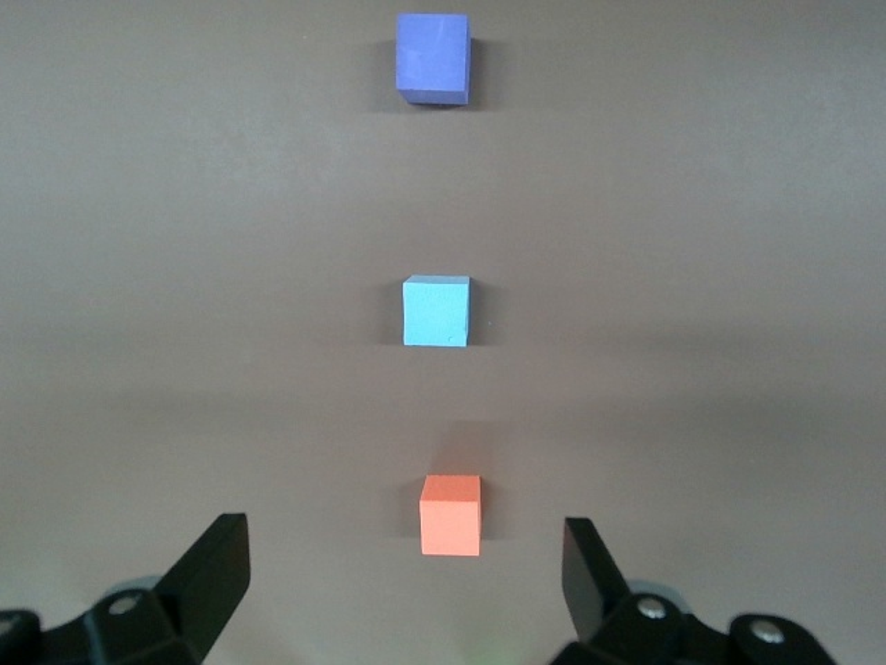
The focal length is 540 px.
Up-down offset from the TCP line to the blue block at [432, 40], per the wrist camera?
up 27.3cm

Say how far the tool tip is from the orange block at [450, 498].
around 41.1cm

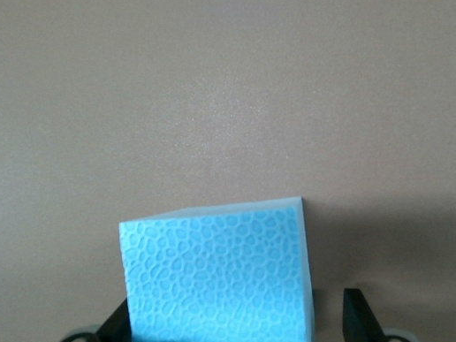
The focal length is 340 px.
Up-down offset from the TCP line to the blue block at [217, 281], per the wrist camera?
up 3.2cm

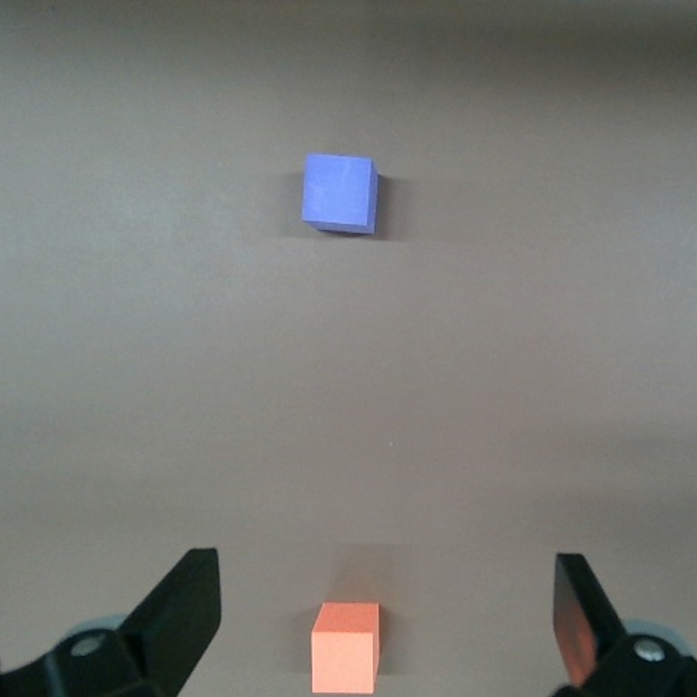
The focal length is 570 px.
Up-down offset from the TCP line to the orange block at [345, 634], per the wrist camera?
down 25.6cm

